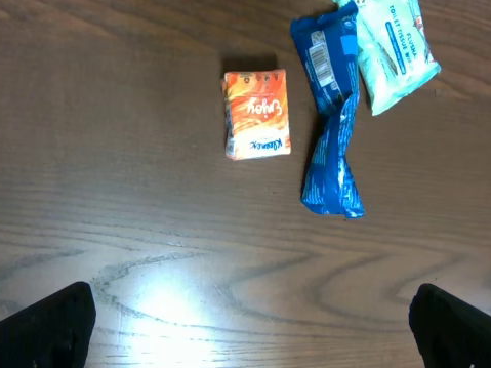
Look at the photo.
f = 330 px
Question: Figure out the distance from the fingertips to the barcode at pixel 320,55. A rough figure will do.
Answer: Approx. 25 centimeters.

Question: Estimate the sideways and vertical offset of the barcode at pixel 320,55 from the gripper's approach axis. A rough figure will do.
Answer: Right by 6 centimeters, then up by 5 centimeters.

